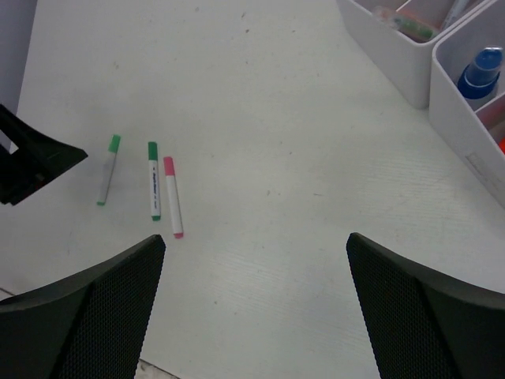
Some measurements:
Would swinging the camera left bring the organizer at pixel column 404, row 59 closer to the middle of the image?
a. no
b. yes
-> a. no
If you pull the blue-capped bottle at pixel column 477, row 83 toward the centre of the photo, on which side of it are you, right or left?
a. left
b. right
-> a. left
